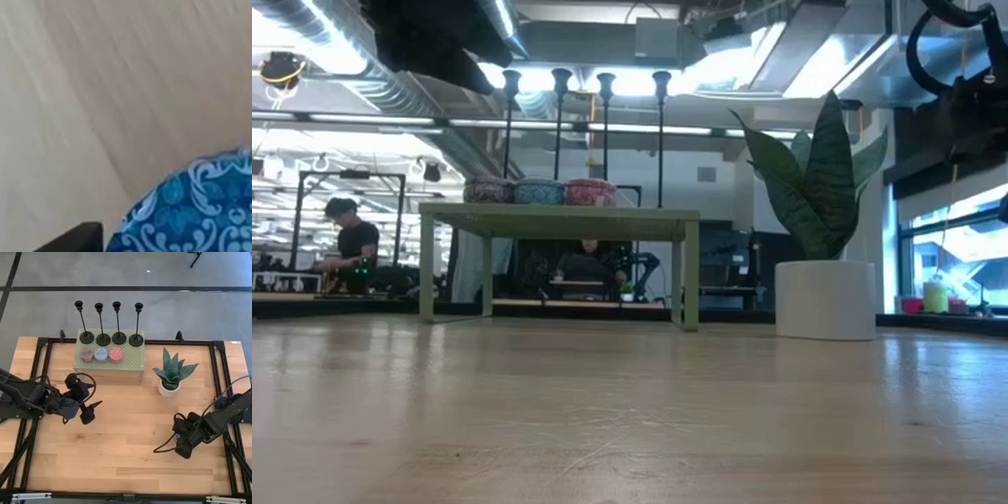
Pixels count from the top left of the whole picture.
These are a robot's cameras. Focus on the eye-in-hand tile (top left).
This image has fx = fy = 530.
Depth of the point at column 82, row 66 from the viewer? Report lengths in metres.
0.138m
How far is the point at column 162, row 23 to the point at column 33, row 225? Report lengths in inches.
2.5in
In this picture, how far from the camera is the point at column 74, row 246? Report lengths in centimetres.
9.3cm
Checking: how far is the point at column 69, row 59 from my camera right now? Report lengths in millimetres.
139mm
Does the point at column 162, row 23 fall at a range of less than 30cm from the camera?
yes
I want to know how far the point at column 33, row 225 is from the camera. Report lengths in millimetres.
145mm
